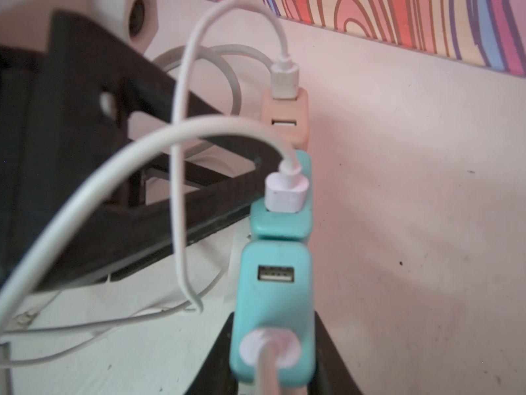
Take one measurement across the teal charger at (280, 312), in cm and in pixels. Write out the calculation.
Real size ≈ 2.5 cm
Edges: (236, 309), (314, 316)
Size in the image = sqrt((314 - 236)^2 + (316 - 309)^2) = 78 px
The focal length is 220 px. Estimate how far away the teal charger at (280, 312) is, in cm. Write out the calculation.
Distance = focal length * real size / size in the image = 220 * 2.5 / 78 = 7.1 cm
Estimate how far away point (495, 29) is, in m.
0.228
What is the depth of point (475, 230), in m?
0.146
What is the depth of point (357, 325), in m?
0.128
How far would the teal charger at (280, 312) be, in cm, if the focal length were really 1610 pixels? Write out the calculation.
Distance = focal length * real size / size in the image = 1610 * 2.5 / 78 = 51.6 cm
